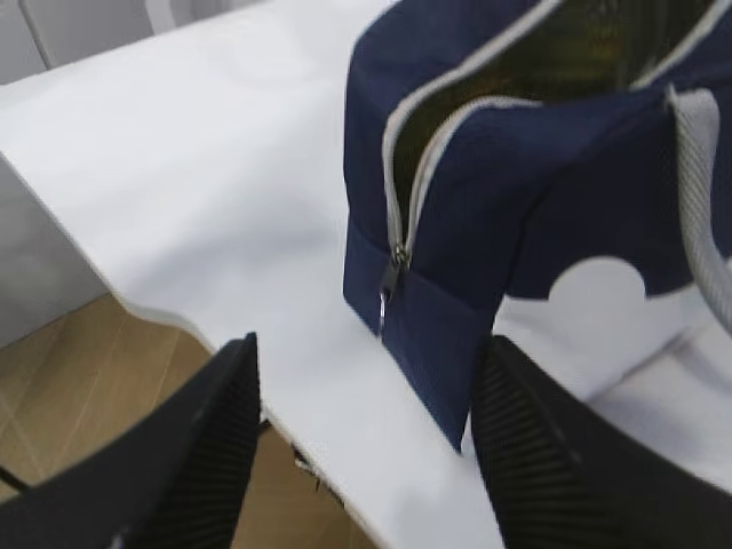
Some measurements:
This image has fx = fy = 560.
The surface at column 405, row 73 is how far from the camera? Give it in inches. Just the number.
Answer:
10.6
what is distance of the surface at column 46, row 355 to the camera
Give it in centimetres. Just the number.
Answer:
134.7
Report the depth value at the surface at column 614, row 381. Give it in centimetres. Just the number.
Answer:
36.6
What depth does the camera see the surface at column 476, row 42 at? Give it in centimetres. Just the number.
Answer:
26.6
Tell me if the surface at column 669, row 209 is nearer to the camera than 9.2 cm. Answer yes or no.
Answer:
No.
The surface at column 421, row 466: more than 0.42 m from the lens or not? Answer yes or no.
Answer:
No.
